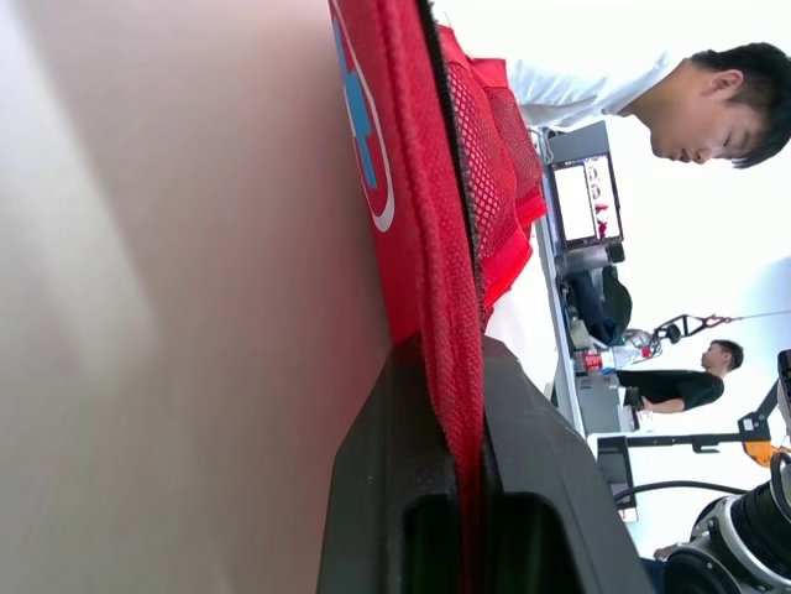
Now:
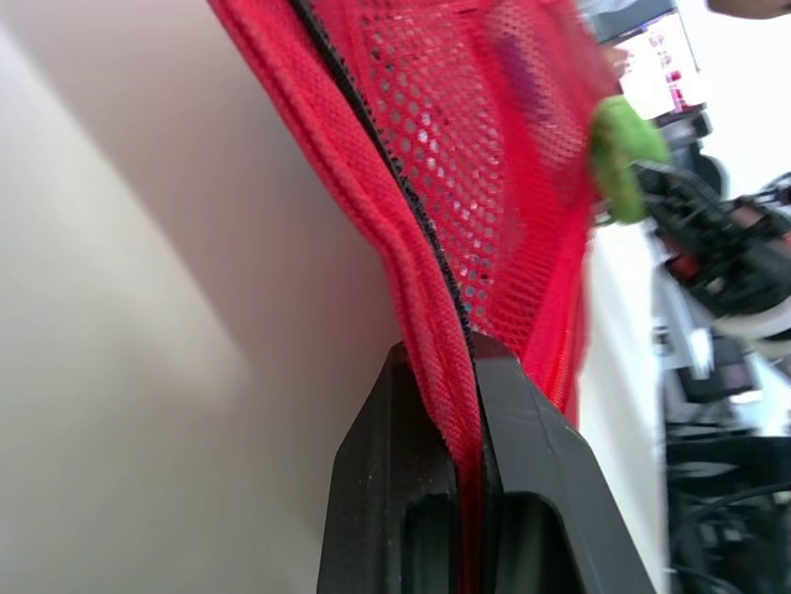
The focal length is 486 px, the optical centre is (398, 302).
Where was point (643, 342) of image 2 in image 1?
hidden
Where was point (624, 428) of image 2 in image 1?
hidden
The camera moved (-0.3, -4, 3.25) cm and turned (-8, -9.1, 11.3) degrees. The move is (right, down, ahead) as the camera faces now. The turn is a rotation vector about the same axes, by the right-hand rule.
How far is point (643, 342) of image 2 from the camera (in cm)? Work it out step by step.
Match in image 1: hidden, so can't triangulate
Estimated depth ≈ 37.6 cm
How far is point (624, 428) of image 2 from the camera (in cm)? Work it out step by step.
Match in image 1: hidden, so can't triangulate
Estimated depth ≈ 27.5 cm
